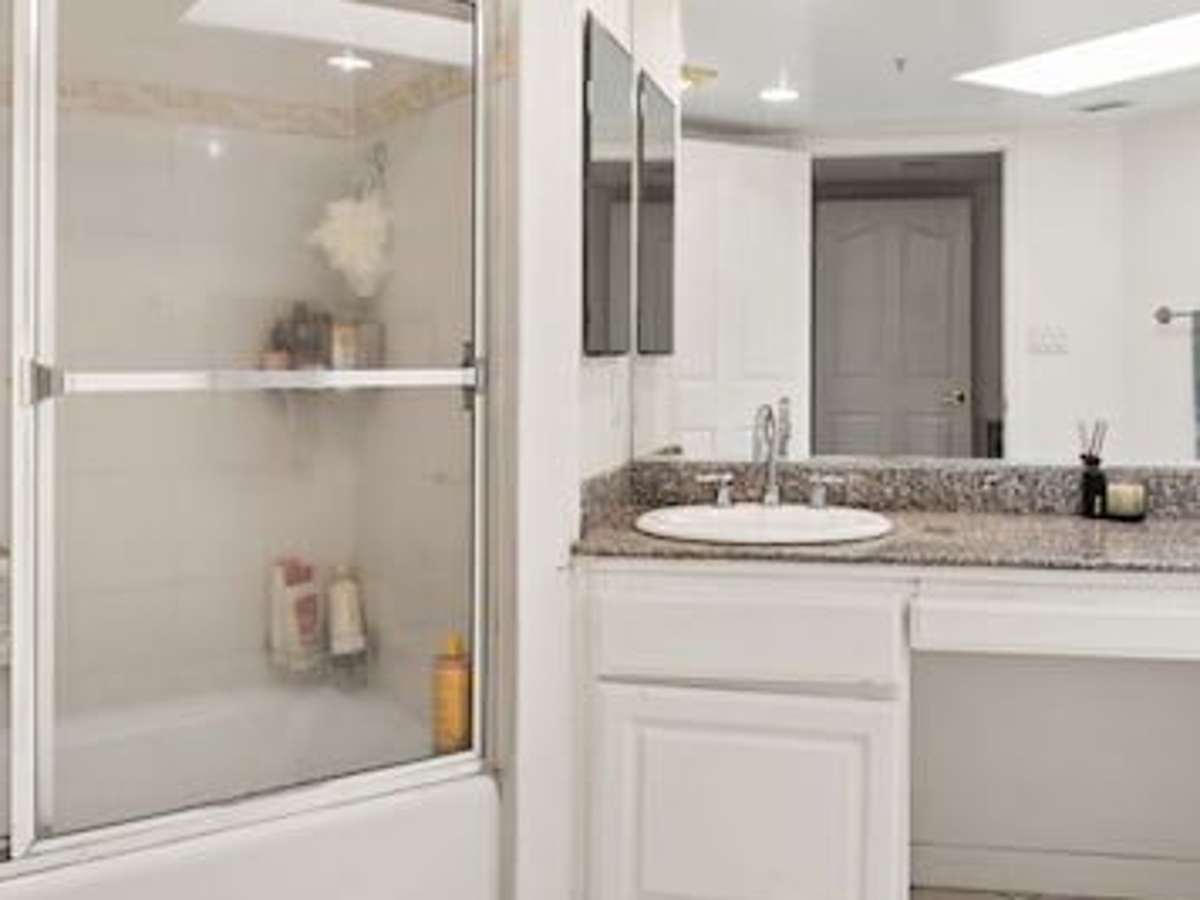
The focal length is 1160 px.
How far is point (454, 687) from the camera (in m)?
2.139
